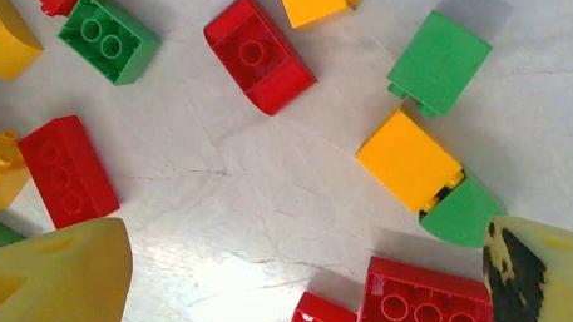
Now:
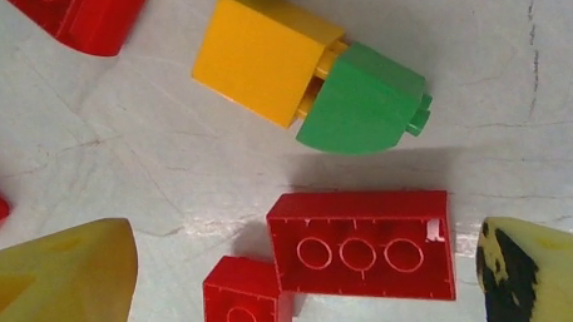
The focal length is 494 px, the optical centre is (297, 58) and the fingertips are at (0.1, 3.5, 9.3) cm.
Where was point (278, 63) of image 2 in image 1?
[425, 169]
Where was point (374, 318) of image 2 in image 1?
out of view
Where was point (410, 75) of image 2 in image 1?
[497, 199]
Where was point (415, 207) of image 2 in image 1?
[479, 293]
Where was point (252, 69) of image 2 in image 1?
[404, 166]
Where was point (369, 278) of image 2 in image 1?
out of view
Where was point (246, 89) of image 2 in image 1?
[394, 178]
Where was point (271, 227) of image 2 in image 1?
[366, 279]
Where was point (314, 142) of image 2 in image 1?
[431, 229]
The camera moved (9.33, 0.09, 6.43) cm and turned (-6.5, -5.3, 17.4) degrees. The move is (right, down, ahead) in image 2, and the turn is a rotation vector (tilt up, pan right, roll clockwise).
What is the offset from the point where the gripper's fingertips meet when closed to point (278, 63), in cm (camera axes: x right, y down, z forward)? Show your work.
Same point in image 1: (425, 169)
Lens distortion: small
Without the rotation = (425, 169) rotated by (6.5, 5.3, -17.4) degrees = (492, 64)
Shift in x = 492 - 278 = 214 px
Pixels from centre = 492 - 297 = 195 px
Depth = (focal length * move right - pixels from centre * move ahead) / shift = (494 * 9.33 - 195 * 6.43) / 214 = (4609.02 - 1253.85) / 214 = 3355.17 / 214 = 15.7 cm
Right of the camera = (x - centre x) * depth / focal length = (278 - 297) * 15.7 / 494 = -0.6 cm
Down from the camera = (y - centre y) * depth / focal length = (63 - 58) * 15.7 / 494 = 0.2 cm
Offset = (right, down, depth) - fingertips = (-0.6, 0.2, 15.7) - (0.1, 3.5, 9.3) = (-0.7, -3.3, 6.4) cm
Is that point where the fingertips would close? no
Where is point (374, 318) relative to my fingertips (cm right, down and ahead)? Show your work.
Same point in image 1: out of view, so can't triangulate
Estimated depth ≈ 20.1 cm
Right of the camera = (x - centre x) * depth / focal length = (374 - 297) * 20.1 / 494 = 3.1 cm
Down from the camera = (y - centre y) * depth / focal length = (318 - 58) * 20.1 / 494 = 10.6 cm
Offset = (right, down, depth) - fingertips = (3.1, 10.6, 20.1) - (0.1, 3.5, 9.3) = (3.0, 7.1, 10.8) cm
Is that point where the fingertips would close? no
